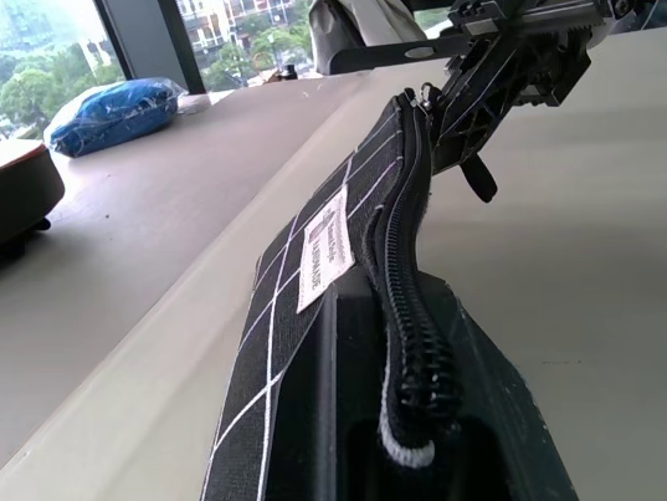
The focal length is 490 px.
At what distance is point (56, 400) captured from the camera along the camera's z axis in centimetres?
22.5

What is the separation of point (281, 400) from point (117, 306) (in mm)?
250

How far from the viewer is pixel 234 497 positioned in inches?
2.78

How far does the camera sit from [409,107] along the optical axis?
0.536 feet

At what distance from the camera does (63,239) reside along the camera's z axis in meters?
0.389

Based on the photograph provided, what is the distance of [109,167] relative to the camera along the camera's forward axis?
0.538 metres

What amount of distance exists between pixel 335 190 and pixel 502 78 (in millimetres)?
95

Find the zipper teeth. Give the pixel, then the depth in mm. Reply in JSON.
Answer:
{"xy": [408, 274], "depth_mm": 78}

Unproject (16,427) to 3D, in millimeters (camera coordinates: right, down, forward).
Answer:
(-141, 79, 215)

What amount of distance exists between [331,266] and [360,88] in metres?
0.527

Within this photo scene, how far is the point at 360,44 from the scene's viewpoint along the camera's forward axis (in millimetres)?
1120

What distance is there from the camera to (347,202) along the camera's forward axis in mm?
150

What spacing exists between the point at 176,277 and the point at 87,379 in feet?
0.276

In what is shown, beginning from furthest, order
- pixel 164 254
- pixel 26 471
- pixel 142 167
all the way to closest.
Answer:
1. pixel 142 167
2. pixel 164 254
3. pixel 26 471

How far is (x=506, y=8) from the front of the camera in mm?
198

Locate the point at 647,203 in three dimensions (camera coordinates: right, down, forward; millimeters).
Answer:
(169, -25, 259)

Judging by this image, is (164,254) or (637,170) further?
(164,254)

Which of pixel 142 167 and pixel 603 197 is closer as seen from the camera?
pixel 603 197
